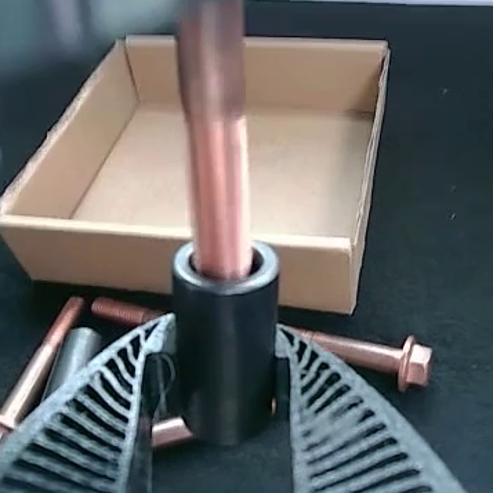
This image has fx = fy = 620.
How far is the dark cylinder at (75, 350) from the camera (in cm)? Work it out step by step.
Real size ≈ 2.7 cm
Edge pixels: (47, 382), (94, 330)
Size in pixels = √((94 - 47)² + (382 - 330)²) = 70 px
Distance = focal length · real size / size in pixels = 620 · 2.7 / 70 = 23.9 cm
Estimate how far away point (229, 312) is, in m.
0.107
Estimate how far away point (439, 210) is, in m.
0.314
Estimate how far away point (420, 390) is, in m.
0.245
